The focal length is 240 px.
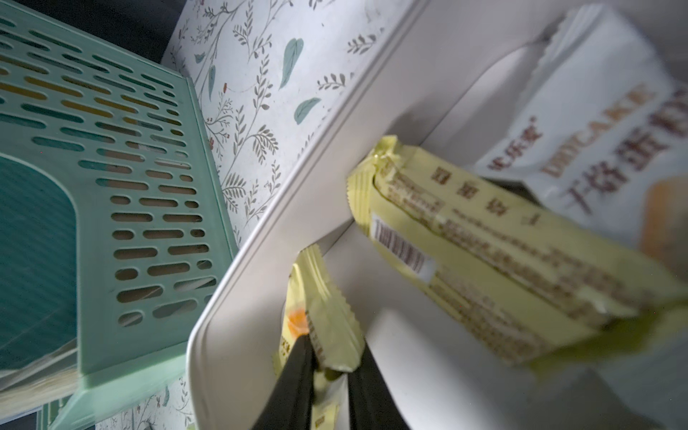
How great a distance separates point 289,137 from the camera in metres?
0.16

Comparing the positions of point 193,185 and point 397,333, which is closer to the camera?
point 397,333

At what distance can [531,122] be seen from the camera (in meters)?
0.06

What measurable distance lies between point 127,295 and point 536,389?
189 millimetres

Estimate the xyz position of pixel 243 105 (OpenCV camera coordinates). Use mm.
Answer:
(-75, -82, 201)

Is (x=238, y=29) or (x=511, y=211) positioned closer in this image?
(x=511, y=211)

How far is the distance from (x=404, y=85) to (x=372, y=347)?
0.340ft

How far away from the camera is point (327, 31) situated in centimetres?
14.5

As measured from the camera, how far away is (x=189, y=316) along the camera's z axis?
15.0 cm

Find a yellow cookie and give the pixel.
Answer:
[335, 320]

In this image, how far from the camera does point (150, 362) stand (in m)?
0.13

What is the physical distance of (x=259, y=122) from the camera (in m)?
0.18

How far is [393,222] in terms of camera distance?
7.9cm

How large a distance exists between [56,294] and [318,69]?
179 millimetres

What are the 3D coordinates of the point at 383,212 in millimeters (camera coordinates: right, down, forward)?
(17, 1, 82)

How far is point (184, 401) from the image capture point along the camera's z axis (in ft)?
0.80

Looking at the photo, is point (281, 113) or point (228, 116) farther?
point (228, 116)

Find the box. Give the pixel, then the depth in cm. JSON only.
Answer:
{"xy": [261, 238], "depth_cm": 9.7}
